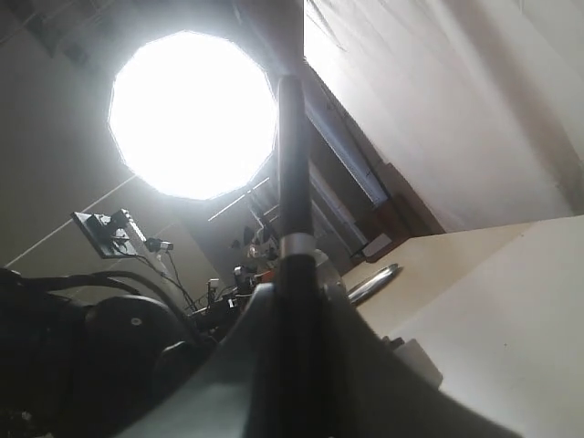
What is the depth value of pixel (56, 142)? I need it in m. It's 2.95 meters away.
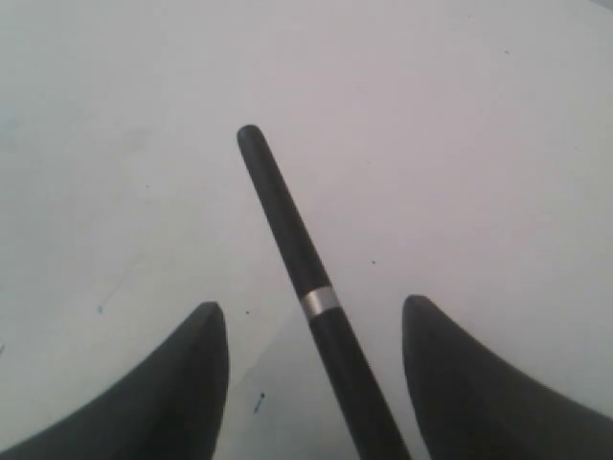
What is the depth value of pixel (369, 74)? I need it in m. It's 0.21 meters away.
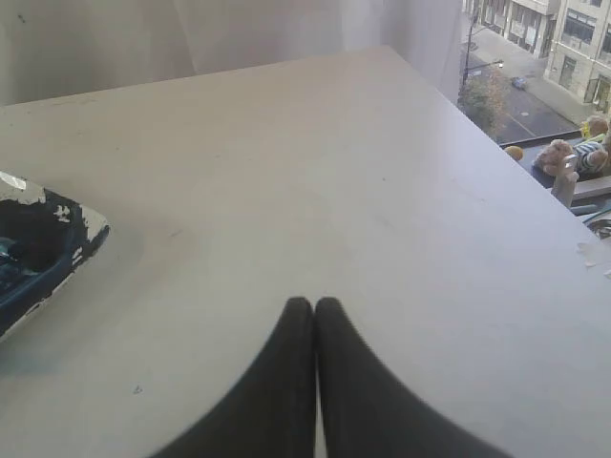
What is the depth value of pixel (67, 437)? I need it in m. It's 0.26 meters away.
